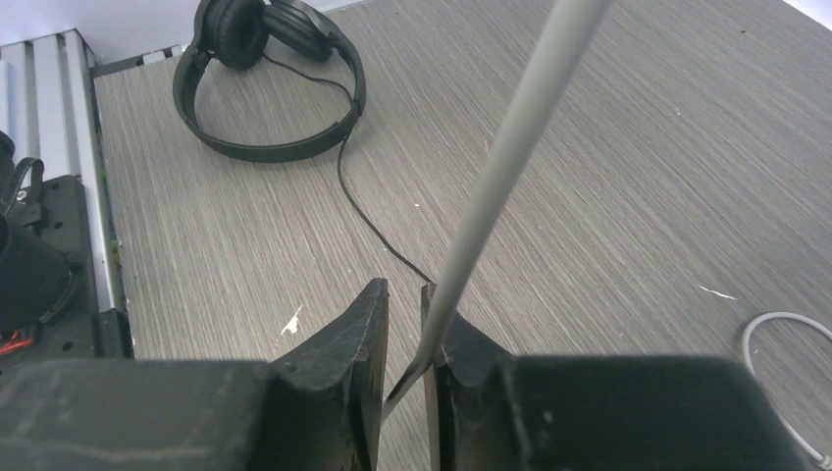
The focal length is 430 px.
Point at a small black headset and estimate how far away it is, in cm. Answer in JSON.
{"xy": [234, 24], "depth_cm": 36.4}
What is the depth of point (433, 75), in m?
0.407
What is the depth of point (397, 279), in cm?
29.9
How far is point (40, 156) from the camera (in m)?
0.357
